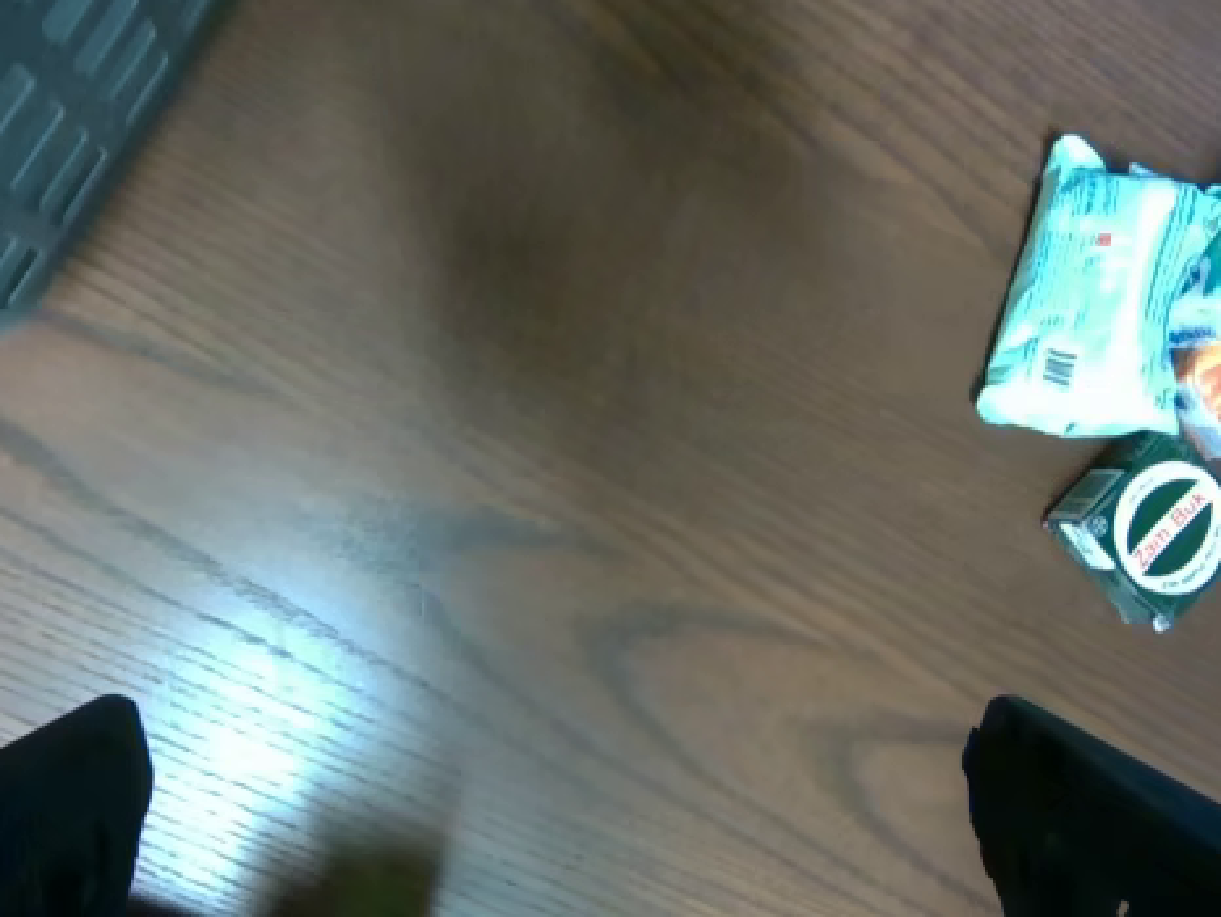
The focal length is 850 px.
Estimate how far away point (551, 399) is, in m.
0.34
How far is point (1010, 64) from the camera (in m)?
0.36
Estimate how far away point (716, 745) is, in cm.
35.1
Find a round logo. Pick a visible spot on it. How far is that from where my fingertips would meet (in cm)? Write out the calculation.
Where the fingertips would meet: pixel (544, 748), depth ≈ 9.5 cm
Round logo: pixel (1169, 509), depth ≈ 35.4 cm
Forward = object depth − fingertip depth = 35.4 − 9.5 = 25.9 cm
Right of the fingertips ≈ 26.0 cm
Down from the fingertips ≈ -0.8 cm
Straight-line distance = √(forward² + right² + down²) = √(25.9² + 26.0² + (-0.8)²) = 36.7 cm
